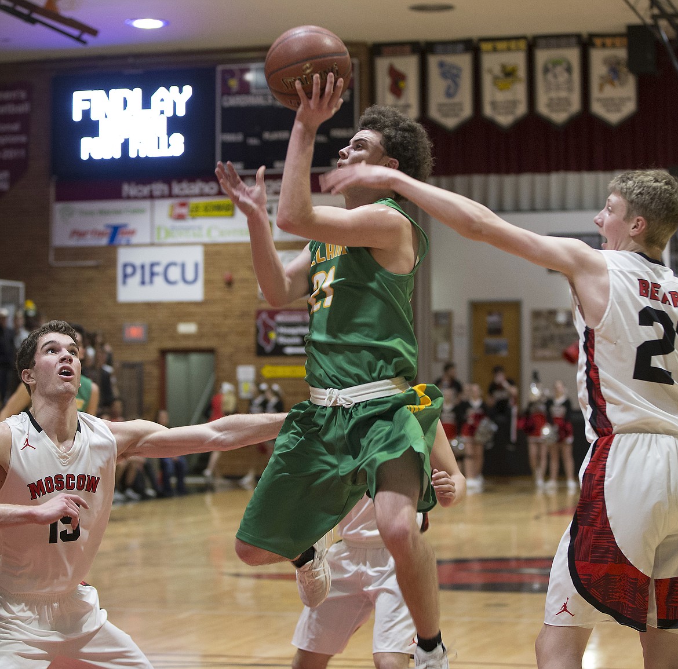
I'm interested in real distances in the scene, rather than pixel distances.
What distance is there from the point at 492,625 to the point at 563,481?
10991 millimetres

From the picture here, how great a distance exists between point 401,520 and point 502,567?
522 cm

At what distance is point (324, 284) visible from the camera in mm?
3129

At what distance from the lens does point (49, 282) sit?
16312mm

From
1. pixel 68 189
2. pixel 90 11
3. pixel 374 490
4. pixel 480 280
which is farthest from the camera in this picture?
pixel 480 280

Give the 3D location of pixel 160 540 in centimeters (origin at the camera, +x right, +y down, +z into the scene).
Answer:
(-170, 196, 933)

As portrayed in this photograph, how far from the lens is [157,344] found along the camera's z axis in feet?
52.5

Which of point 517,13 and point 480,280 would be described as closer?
point 517,13

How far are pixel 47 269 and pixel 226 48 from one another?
15.6 feet

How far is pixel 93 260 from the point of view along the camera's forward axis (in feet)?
52.8

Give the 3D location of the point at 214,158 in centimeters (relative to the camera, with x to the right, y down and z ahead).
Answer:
(-175, -248, 1379)

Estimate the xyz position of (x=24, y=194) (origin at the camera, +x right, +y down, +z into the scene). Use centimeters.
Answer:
(-522, -232, 1619)

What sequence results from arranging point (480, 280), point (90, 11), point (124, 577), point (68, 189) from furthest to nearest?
point (480, 280) → point (68, 189) → point (90, 11) → point (124, 577)

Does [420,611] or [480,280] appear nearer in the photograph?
[420,611]

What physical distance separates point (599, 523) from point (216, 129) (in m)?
11.8

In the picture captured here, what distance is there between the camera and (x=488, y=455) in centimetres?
1669

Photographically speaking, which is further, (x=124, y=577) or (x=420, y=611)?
(x=124, y=577)

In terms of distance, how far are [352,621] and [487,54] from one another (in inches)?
465

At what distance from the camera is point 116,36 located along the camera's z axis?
46.1 feet

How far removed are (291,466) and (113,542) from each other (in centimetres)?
665

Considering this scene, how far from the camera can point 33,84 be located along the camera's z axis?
623 inches

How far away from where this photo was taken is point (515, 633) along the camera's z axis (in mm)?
5461

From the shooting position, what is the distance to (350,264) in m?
3.08
